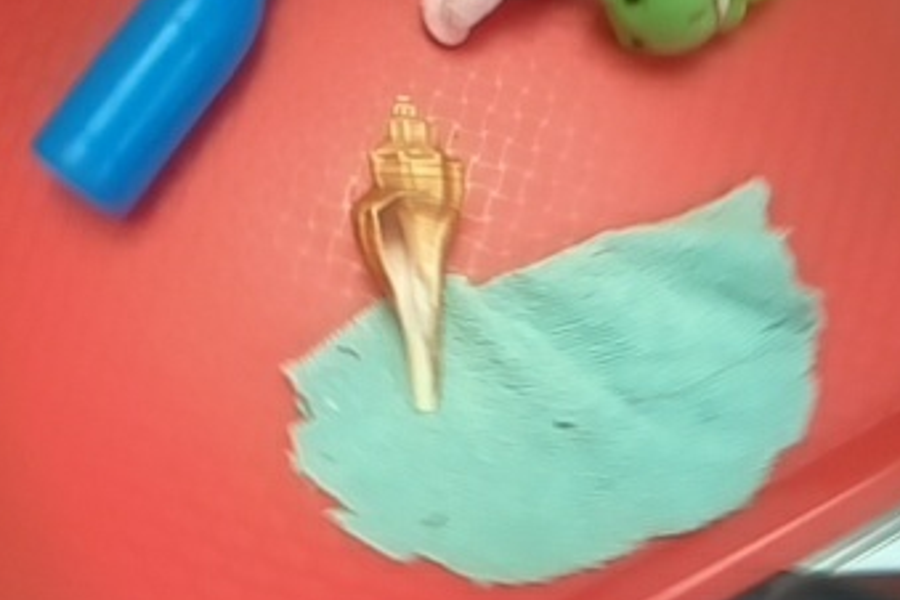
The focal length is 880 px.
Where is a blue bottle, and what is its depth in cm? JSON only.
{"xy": [139, 99], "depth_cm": 23.4}
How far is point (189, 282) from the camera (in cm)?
25.5
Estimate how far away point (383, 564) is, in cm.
25.1
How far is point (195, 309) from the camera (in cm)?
25.5
